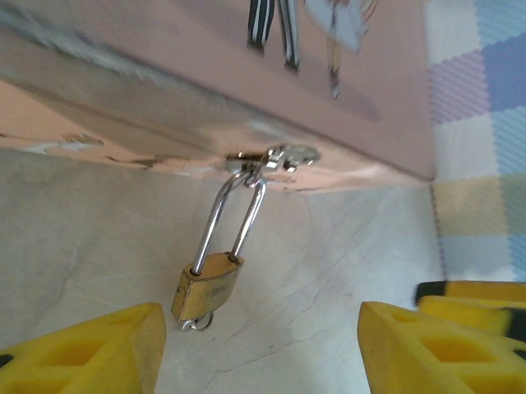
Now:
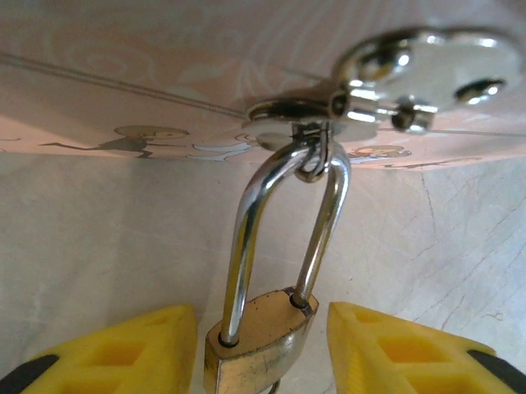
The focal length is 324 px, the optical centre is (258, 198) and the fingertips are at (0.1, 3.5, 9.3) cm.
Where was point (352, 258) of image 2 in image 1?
[261, 246]
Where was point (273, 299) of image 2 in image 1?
[218, 256]
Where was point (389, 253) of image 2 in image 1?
[283, 245]
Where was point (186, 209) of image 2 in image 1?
[163, 203]
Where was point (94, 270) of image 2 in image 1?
[108, 235]
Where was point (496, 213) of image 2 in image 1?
[352, 228]
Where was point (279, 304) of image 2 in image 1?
[221, 259]
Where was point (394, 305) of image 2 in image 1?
[285, 280]
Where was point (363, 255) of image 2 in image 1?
[267, 245]
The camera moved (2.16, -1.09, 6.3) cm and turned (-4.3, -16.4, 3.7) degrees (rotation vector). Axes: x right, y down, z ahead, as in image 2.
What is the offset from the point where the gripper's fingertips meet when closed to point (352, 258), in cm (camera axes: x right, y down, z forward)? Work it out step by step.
Match in image 1: (261, 246)
Lens distortion: small
Corrected for the turn = (261, 246) rotated by (4.3, 16.4, -3.7) degrees = (359, 219)
Parallax in y = 219 - 258 = -39 px
Pixels from centre = 219 - 198 = 21 px
Depth = (focal length * move down - pixels from centre * move ahead) / parallax = (324 * (-1.09) - 21 * 6.3) / (-39) = (-353.16 - 132.3) / (-39) = -485.46 / (-39) = 12.4 cm
Right of the camera = (x - centre x) * depth / focal length = (352 - 258) * 12.4 / 324 = 3.6 cm
Down from the camera = (y - centre y) * depth / focal length = (258 - 198) * 12.4 / 324 = 2.3 cm
Offset = (right, down, depth) - fingertips = (3.6, 2.3, 12.4) - (0.1, 3.5, 9.3) = (3.5, -1.2, 3.1) cm
Between the fingers? no
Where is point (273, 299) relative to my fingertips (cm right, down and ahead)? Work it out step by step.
Match in image 1: (218, 256)
Lens distortion: small
Corrected for the turn = (218, 256) rotated by (4.3, 16.4, -3.7) degrees = (314, 231)
Parallax in y = 231 - 299 = -68 px
Pixels from centre = 231 - 198 = 33 px
Depth = (focal length * move down - pixels from centre * move ahead) / parallax = (324 * (-1.09) - 33 * 6.3) / (-68) = (-353.16 - 207.9) / (-68) = -561.06 / (-68) = 8.3 cm
Right of the camera = (x - centre x) * depth / focal length = (273 - 258) * 8.3 / 324 = 0.4 cm
Down from the camera = (y - centre y) * depth / focal length = (299 - 198) * 8.3 / 324 = 2.6 cm
Offset = (right, down, depth) - fingertips = (0.4, 2.6, 8.3) - (0.1, 3.5, 9.3) = (0.3, -0.9, -1.0) cm
Between the fingers? maybe
